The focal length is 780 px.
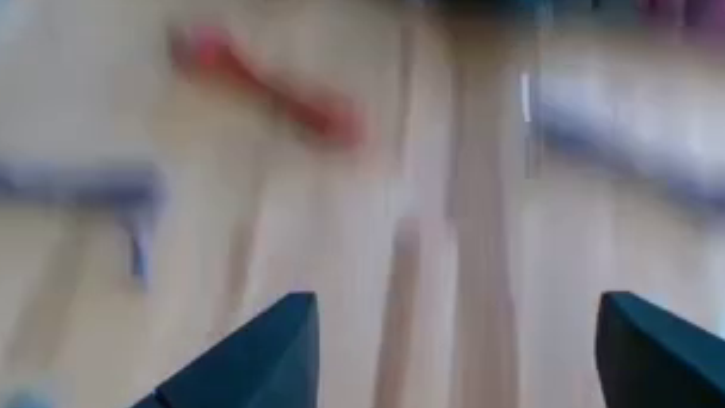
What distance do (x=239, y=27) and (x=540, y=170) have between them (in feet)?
0.835

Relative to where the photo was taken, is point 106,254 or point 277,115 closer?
point 106,254

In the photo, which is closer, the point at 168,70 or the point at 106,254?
the point at 106,254

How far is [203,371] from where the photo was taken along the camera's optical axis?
0.080 meters

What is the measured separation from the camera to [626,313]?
9.6cm

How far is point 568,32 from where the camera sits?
0.640m

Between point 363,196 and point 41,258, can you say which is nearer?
point 41,258

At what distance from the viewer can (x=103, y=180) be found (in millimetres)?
514

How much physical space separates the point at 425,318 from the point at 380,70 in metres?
0.204

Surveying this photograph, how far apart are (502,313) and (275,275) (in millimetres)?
148

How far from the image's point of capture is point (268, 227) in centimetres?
51.2

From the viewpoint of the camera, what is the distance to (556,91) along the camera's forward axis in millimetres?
603

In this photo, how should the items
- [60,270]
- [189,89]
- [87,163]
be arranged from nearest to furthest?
1. [60,270]
2. [87,163]
3. [189,89]

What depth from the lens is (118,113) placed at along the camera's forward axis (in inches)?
21.45

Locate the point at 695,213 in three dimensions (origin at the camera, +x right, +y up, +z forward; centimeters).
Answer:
(24.6, -0.7, 55.9)

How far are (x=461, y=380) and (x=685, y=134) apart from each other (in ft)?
0.926

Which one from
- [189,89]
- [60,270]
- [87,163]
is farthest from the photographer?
[189,89]

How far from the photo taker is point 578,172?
56.5 centimetres

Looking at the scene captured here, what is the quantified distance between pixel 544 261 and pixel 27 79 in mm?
383

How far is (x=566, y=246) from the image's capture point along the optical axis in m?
0.532

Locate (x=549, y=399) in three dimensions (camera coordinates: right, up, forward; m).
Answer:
(0.116, -0.121, 0.474)

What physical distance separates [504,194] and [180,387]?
48.8 centimetres

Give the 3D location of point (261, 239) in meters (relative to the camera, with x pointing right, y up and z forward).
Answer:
(-0.066, -0.023, 0.508)
